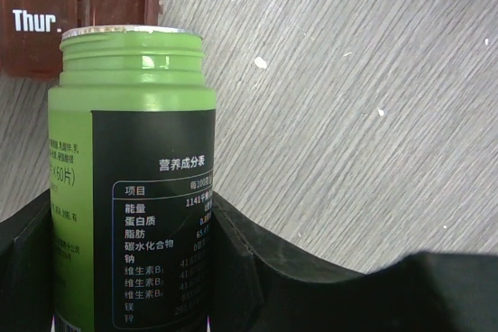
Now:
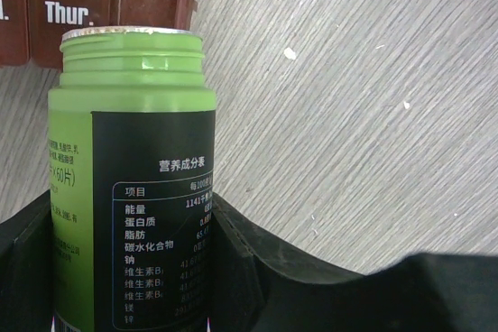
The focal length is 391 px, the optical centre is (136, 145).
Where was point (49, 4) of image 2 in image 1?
[16, 13]
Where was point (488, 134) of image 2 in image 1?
[465, 140]
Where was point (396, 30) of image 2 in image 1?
[362, 37]
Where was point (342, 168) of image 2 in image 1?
[324, 180]
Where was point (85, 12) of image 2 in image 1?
[52, 19]
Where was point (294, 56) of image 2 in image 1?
[265, 65]
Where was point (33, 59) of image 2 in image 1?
[4, 70]
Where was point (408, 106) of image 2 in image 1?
[382, 113]
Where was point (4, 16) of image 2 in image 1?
out of view
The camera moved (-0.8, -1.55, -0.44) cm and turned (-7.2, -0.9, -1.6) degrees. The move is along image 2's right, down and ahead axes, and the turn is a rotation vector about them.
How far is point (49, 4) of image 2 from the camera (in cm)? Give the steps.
Same point in image 1: (16, 13)
Lens distortion: small
Without the rotation = (16, 13) rotated by (7.2, 0.9, 1.6) degrees = (21, -47)
Disparity in y = -47 - 4 = -51 px
Pixels from centre = -47 - 145 = -192 px
Depth = (focal length * move down - pixels from centre * move ahead) / disparity = (391 * (-1.55) - (-192) * (-0.44)) / (-51) = (-606.05 - 84.48) / (-51) = -690.53 / (-51) = 13.5 cm
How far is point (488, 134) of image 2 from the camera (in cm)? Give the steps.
Same point in image 1: (465, 140)
Lens distortion: small
Without the rotation = (465, 140) rotated by (7.2, 0.9, 1.6) degrees = (479, 100)
Disparity in y = 100 - 134 = -34 px
Pixels from centre = 100 - 145 = -45 px
Depth = (focal length * move down - pixels from centre * move ahead) / disparity = (391 * (-1.55) - (-45) * (-0.44)) / (-34) = (-606.05 - 19.8) / (-34) = -625.85 / (-34) = 18.4 cm
